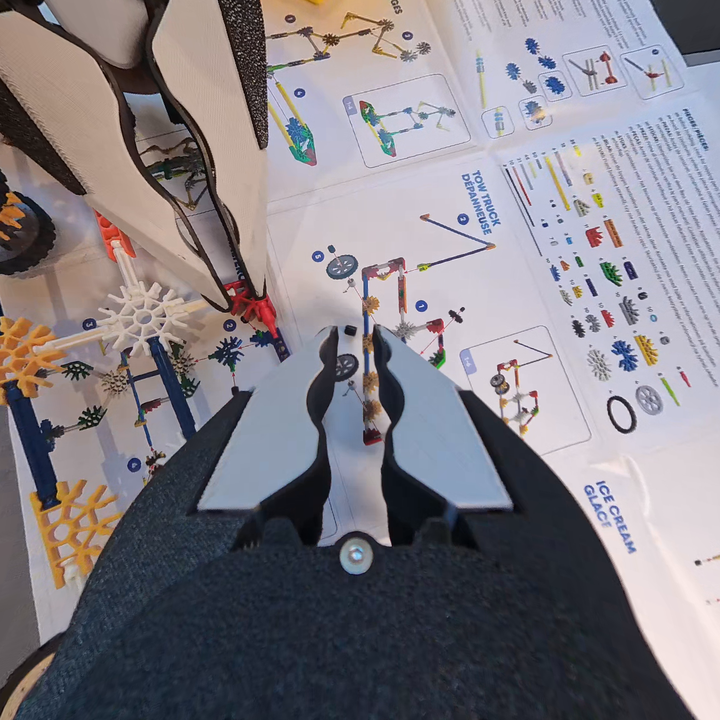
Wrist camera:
Between the spot at pixel (639,156) and the spot at pixel (216,468), the object deeper in the scene is the spot at pixel (639,156).
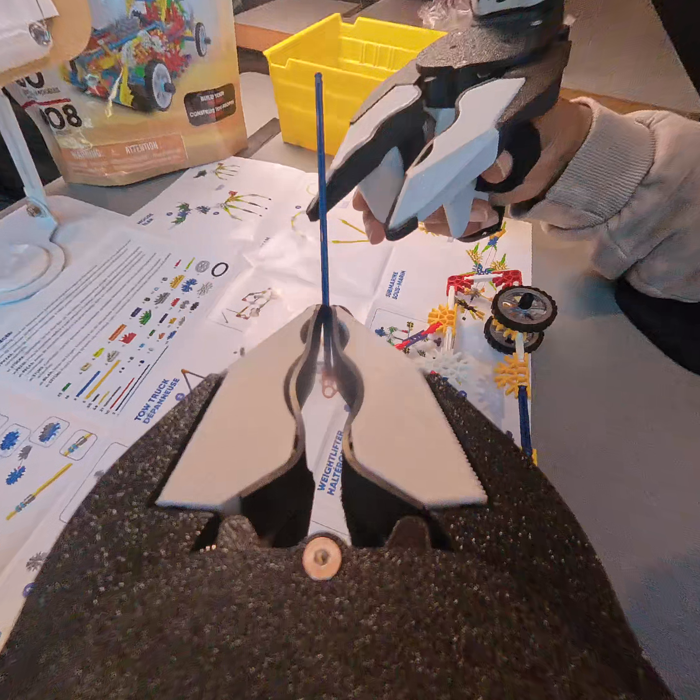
Between the spot at pixel (199,2) and the spot at pixel (681,508), the object deeper in the scene is the spot at pixel (199,2).
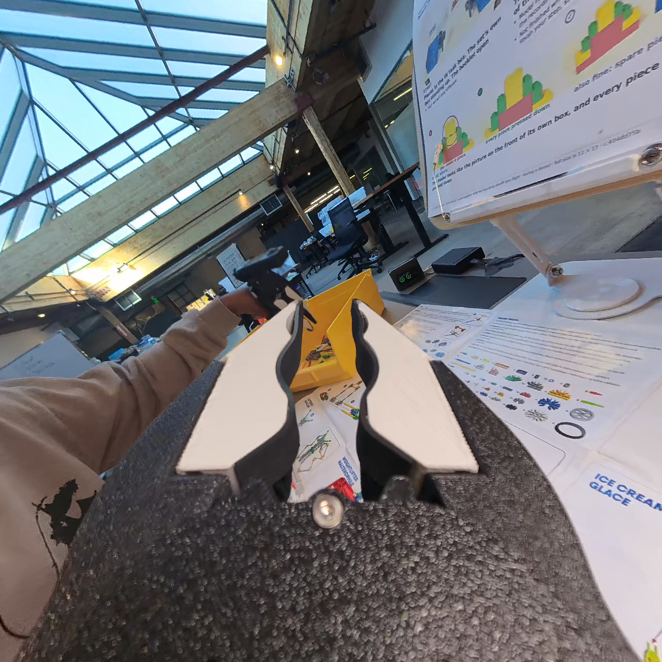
Between the spot at pixel (243,32) and the spot at pixel (203,534), the object deeper in the scene is the spot at pixel (243,32).
